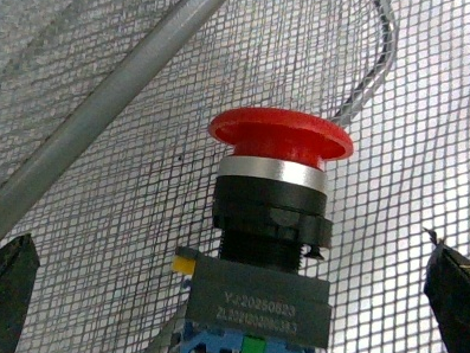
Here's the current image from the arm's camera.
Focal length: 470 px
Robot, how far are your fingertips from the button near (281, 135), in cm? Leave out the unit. 2.8
